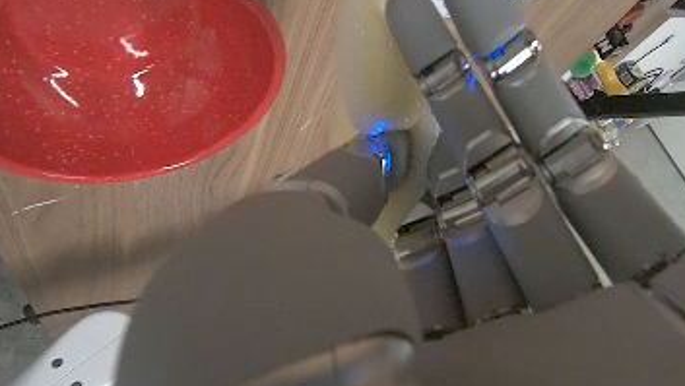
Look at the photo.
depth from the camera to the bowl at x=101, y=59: 0.290 metres
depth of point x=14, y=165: 0.263 metres
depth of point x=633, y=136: 1.914 metres
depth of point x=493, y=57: 0.107 metres
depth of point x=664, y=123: 1.967 metres
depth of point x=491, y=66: 0.108 metres
